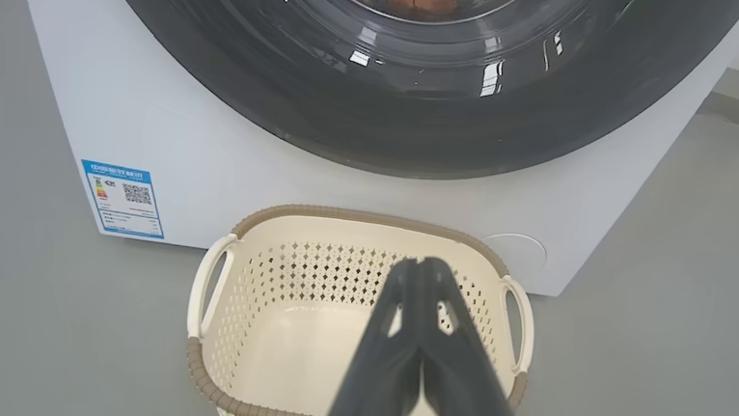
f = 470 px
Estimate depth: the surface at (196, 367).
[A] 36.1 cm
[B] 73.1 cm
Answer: [A] 36.1 cm
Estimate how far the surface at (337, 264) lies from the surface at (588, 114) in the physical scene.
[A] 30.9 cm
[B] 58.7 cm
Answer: [A] 30.9 cm
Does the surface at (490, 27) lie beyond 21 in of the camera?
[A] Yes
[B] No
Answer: [B] No
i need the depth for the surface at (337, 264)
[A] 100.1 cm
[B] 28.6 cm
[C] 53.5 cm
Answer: [C] 53.5 cm
